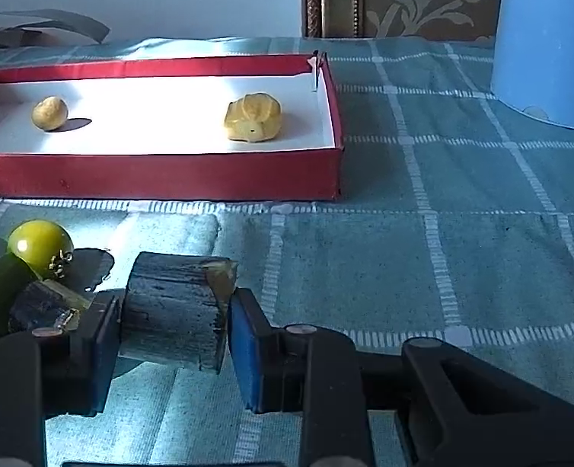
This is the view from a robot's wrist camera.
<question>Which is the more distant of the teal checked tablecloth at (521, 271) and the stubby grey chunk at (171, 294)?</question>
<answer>The teal checked tablecloth is the more distant one.</answer>
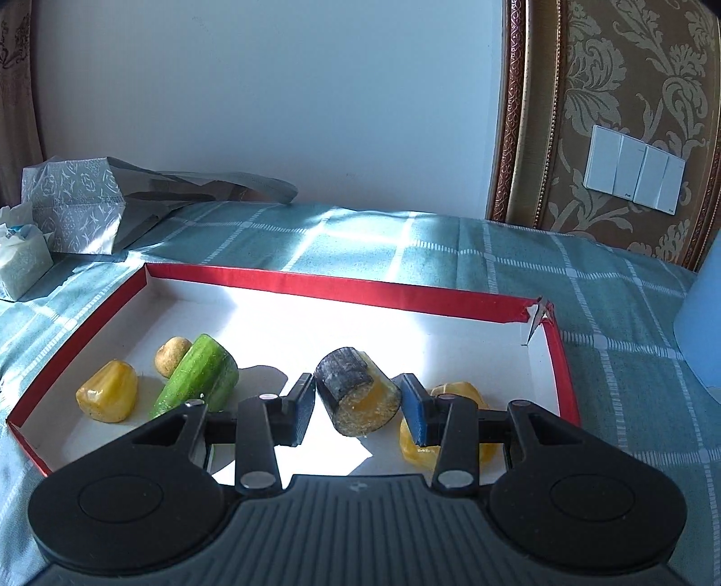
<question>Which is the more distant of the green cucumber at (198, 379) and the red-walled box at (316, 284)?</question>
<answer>The red-walled box is the more distant one.</answer>
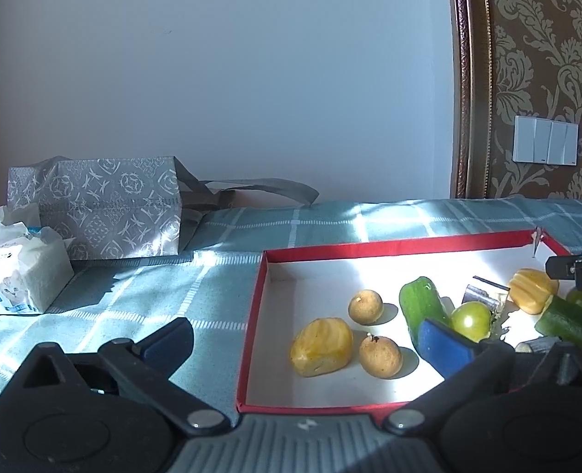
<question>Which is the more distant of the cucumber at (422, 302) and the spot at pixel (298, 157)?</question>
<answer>The spot at pixel (298, 157) is the more distant one.</answer>
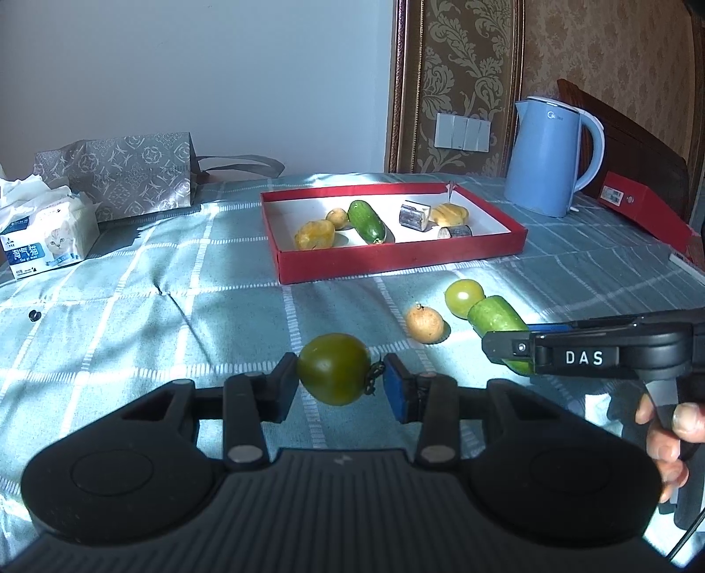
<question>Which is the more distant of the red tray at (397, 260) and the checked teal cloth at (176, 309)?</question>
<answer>The red tray is the more distant one.</answer>
